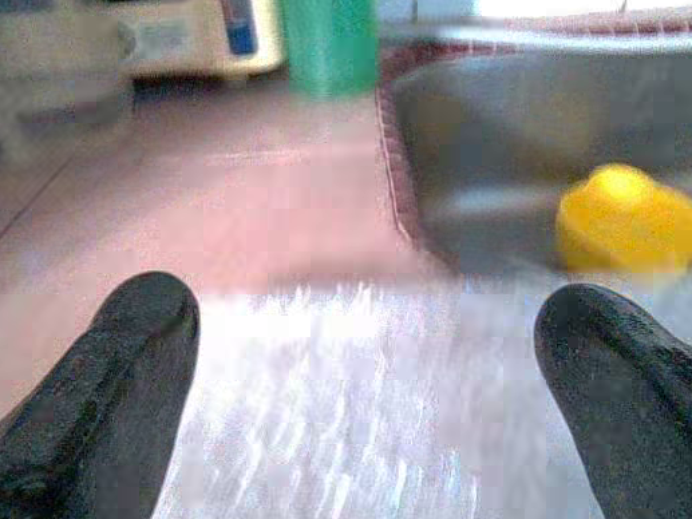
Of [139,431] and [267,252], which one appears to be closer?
[139,431]

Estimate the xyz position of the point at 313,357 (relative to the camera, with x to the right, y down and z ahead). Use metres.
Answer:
(-0.009, 0.027, 0.149)

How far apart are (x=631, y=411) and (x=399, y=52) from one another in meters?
0.408

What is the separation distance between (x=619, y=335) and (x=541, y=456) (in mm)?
50

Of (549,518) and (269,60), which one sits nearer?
(549,518)

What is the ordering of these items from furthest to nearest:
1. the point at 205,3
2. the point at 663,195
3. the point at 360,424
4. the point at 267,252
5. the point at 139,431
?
the point at 663,195, the point at 205,3, the point at 267,252, the point at 360,424, the point at 139,431

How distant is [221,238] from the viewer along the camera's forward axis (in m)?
0.231

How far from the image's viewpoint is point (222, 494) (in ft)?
0.388

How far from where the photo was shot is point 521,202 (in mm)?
492

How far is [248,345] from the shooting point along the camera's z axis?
154mm

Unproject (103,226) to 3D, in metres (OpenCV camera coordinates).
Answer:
(-0.111, -0.015, 0.244)

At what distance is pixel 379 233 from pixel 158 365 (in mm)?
157

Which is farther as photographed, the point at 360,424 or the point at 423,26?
the point at 423,26

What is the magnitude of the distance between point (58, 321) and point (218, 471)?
10.7cm

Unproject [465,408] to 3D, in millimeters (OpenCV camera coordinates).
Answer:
(29, 36, 131)

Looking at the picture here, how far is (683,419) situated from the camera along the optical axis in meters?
0.066

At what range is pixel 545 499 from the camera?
111mm

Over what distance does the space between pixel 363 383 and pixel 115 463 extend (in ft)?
0.268

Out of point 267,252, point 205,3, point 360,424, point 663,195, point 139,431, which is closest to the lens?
point 139,431

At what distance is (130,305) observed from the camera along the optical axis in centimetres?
8.6

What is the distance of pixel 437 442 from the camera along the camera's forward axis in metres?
0.124

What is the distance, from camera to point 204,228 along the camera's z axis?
239 mm

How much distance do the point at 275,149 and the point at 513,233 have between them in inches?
10.01
